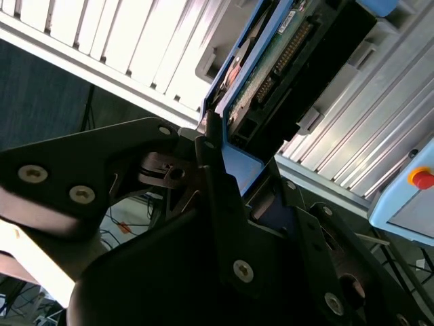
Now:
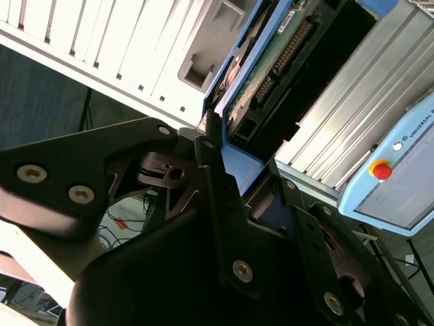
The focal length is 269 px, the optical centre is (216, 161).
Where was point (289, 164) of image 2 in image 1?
[316, 171]
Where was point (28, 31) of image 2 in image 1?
[25, 20]
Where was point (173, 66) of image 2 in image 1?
[191, 62]
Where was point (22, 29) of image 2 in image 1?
[18, 18]
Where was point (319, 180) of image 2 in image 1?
[348, 188]
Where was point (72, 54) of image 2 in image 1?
[76, 47]
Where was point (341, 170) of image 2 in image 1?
[373, 177]
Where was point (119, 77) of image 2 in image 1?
[128, 73]
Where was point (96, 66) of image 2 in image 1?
[103, 61]
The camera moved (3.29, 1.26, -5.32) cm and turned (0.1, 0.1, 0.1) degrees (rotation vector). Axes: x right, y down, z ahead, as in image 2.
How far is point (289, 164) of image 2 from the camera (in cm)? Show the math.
Same point in image 1: (316, 171)
Lens distortion: small
Corrected for the turn = (316, 171) rotated by (-0.1, -0.1, -0.1) degrees = (315, 171)
Parallax in x = 315 - 289 = 26 px
Pixels from centre = 315 - 216 = 99 px
Depth = (focal length * move right - pixels from centre * move ahead) / parallax = (269 * 3.29 - 99 * (-5.32)) / 26 = (885.01 - (-526.68)) / 26 = 1411.69 / 26 = 54.3 cm
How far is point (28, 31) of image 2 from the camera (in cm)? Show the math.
Same point in image 1: (25, 20)
Lens distortion: small
Corrected for the turn = (25, 20) rotated by (-0.1, -0.1, -0.1) degrees = (24, 21)
Parallax in y = 21 - 31 = -10 px
Pixels from centre = 21 - 161 = -140 px
Depth = (focal length * move down - pixels from centre * move ahead) / parallax = (269 * 1.26 - (-140) * (-5.32)) / (-10) = (338.94 - 744.8) / (-10) = -405.86 / (-10) = 40.6 cm
